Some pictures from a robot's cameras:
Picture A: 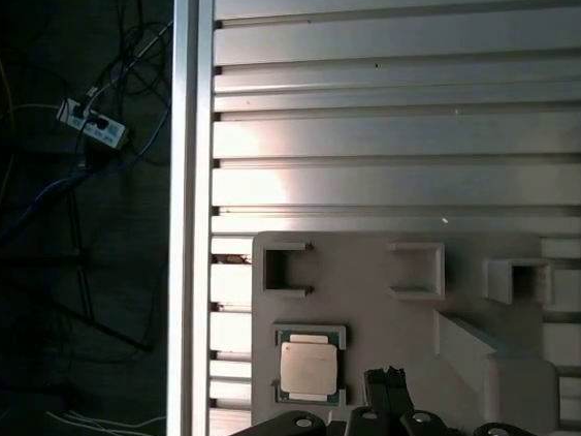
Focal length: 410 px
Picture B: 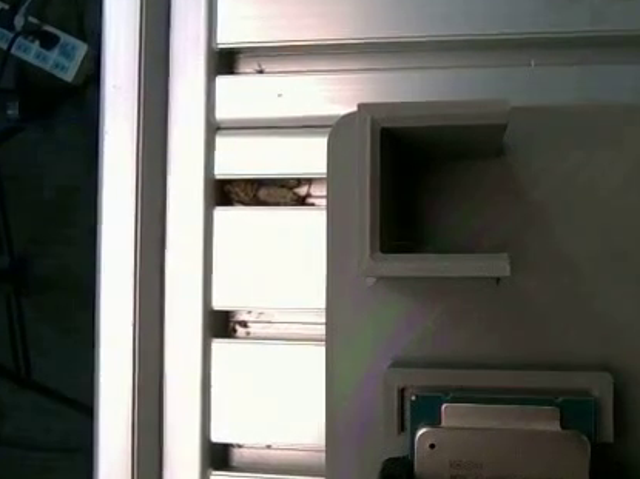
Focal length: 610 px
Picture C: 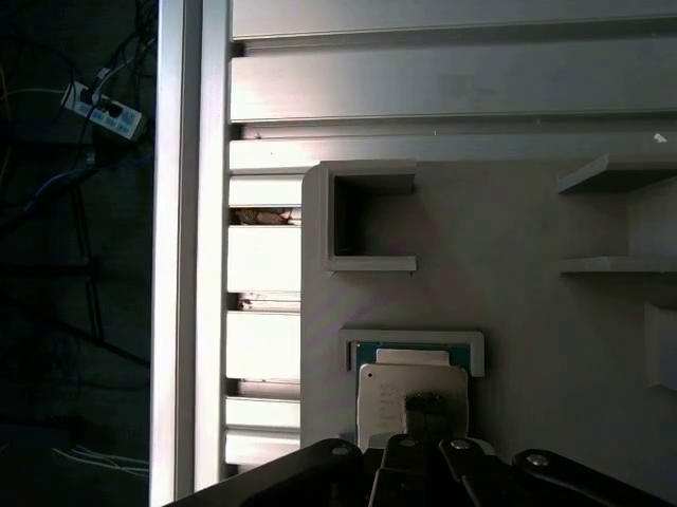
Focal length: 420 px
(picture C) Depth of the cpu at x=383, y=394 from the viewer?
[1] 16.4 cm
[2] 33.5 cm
[1]
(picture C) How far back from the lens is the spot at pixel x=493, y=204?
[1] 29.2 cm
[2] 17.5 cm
[2]
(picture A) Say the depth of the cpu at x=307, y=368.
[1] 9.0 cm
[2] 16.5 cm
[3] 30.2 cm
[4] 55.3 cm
[3]
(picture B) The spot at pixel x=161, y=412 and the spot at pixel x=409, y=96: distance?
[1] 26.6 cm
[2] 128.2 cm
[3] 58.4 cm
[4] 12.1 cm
[4]
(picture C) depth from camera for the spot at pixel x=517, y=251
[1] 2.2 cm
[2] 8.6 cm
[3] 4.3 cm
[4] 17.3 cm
[4]
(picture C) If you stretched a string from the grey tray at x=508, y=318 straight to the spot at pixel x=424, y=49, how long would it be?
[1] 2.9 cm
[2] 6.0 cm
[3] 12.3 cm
[3]
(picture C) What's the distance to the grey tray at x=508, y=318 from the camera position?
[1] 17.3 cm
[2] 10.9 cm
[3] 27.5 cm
[1]
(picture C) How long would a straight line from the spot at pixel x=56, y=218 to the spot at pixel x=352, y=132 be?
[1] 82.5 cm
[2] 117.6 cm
[2]
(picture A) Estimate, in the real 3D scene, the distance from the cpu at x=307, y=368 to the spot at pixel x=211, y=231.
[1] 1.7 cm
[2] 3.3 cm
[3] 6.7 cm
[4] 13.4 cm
[4]
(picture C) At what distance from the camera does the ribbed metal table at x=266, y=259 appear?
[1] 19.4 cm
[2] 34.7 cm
[1]
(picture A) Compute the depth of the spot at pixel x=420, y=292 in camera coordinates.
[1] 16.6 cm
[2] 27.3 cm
[2]
